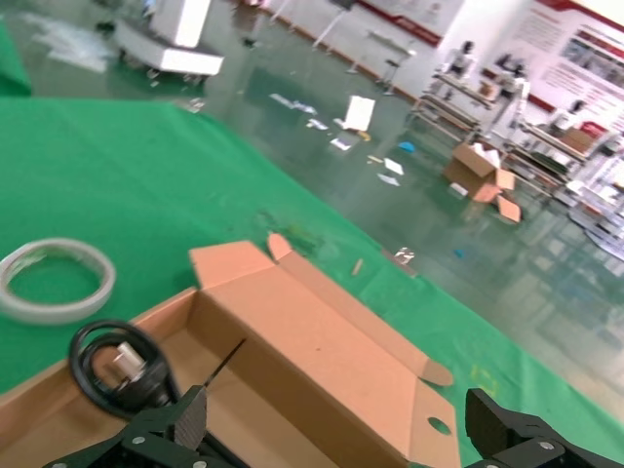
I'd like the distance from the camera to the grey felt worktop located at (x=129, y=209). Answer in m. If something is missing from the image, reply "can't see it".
can't see it
I want to know how far the point at (x=463, y=192) is from the camera. Answer in m.
3.90 metres
Compare the depth of the point at (x=92, y=52) and the box located at (x=322, y=341); which is closer to the camera? If something is missing from the image, reply "can't see it".
the box located at (x=322, y=341)
